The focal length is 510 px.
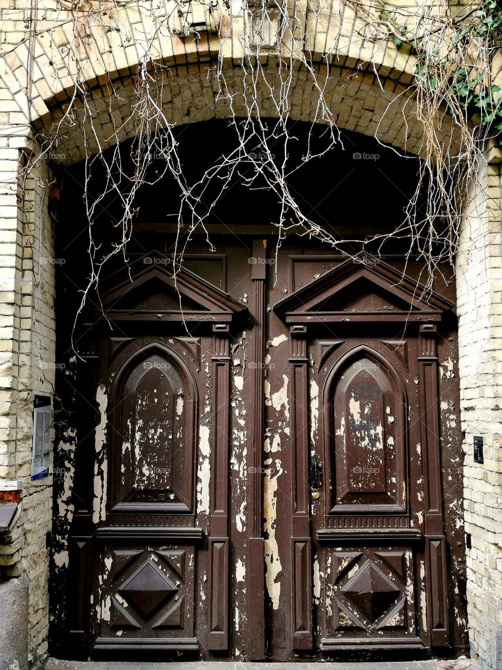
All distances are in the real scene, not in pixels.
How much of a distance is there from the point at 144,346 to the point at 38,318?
797 mm

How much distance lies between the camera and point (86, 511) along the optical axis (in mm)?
3732

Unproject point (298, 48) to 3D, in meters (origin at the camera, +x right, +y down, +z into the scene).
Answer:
(0.30, -1.83, 3.29)

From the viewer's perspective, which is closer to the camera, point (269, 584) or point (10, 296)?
point (10, 296)

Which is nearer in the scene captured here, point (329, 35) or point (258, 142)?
point (329, 35)

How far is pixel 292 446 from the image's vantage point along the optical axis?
383 cm

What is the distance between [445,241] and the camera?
3588 millimetres

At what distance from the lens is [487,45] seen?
11.0ft

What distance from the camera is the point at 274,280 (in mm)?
4023

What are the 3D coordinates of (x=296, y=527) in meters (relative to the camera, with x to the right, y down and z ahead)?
(0.33, 1.41, 3.75)

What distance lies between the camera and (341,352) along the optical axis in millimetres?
3988

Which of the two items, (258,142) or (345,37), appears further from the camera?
(258,142)

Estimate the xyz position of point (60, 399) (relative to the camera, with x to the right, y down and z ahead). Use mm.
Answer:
(-1403, 476, 3777)

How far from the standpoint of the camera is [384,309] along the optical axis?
398 cm

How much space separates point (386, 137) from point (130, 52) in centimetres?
190

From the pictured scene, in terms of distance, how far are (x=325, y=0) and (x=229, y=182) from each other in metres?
1.36

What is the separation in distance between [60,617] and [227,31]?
4156 mm

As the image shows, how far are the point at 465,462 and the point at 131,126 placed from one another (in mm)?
3458

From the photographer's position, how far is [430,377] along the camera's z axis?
3.91 meters

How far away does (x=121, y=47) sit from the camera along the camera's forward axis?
10.8ft

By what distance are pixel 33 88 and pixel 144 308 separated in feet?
5.33
